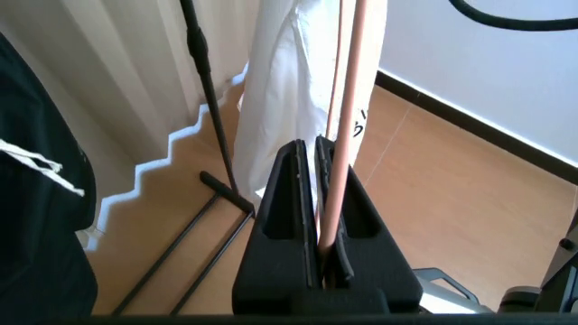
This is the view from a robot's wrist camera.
[request] What's the difference between how far the point at [388, 50] is and how far the point at [112, 57] is from the camera?
[reply] 0.59 m
[request] What's the difference between how far the point at [125, 209] is and how far the point at [51, 279] is from the camera?
[reply] 0.83 m
[request] What's the difference between how far the point at [444, 108] is and how far the point at [138, 301] is from the camera?
[reply] 0.42 m
[request] In this picture, how far from the camera is the point at [400, 154]?
[reply] 1.42 m
[request] How far would I have to move to get from the point at [112, 57] to the point at [125, 209] in a straight line?
[reply] 0.64 m
